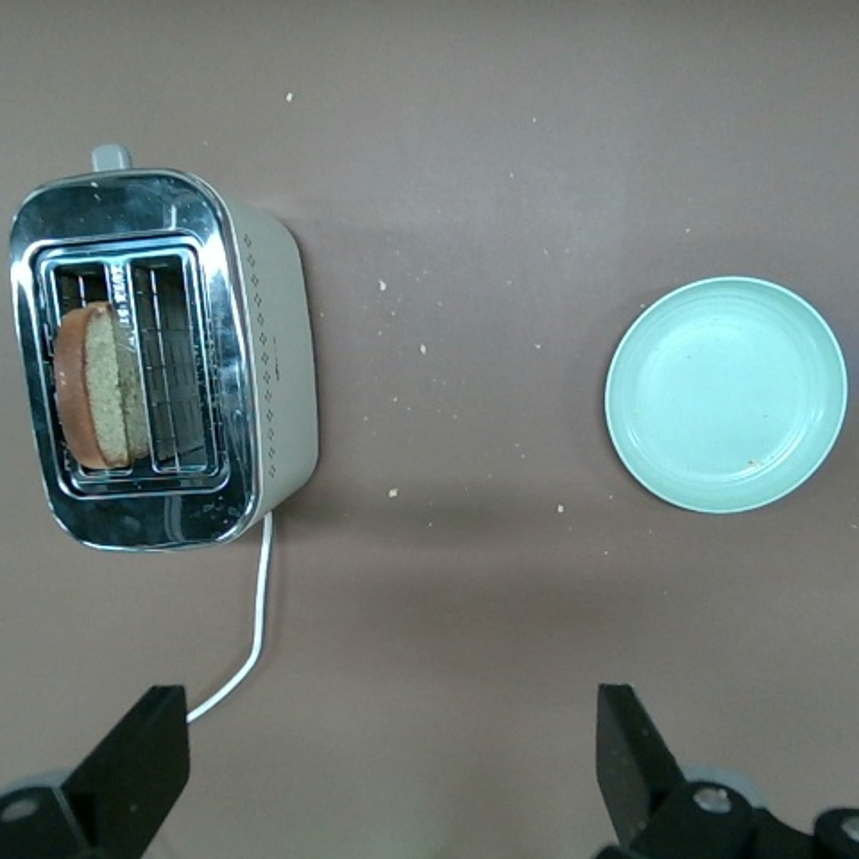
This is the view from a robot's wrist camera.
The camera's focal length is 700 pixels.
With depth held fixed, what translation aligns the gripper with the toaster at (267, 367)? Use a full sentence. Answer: The gripper is lined up with the toaster at (267, 367) once it moves 0.11 meters to the left and 0.08 meters up.
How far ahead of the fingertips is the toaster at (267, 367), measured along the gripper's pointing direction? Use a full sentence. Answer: Moving straight along its axis, the tool tip reaches the level of the toaster at (267, 367) after 0.32 meters.
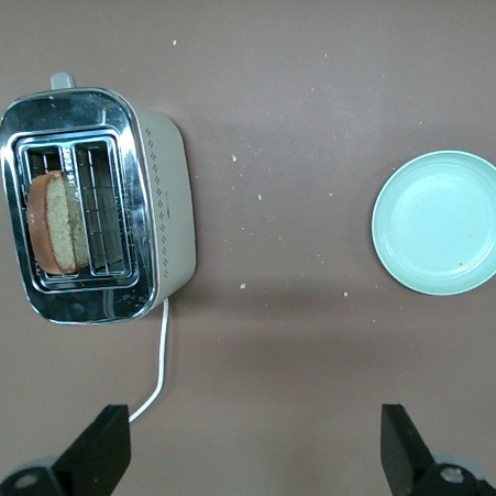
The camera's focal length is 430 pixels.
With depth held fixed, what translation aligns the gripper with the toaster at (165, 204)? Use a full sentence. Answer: The gripper is lined up with the toaster at (165, 204) once it moves 0.13 meters to the left and 0.09 meters up.
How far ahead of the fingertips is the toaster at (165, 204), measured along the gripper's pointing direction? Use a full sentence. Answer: Moving straight along its axis, the tool tip reaches the level of the toaster at (165, 204) after 0.33 meters.
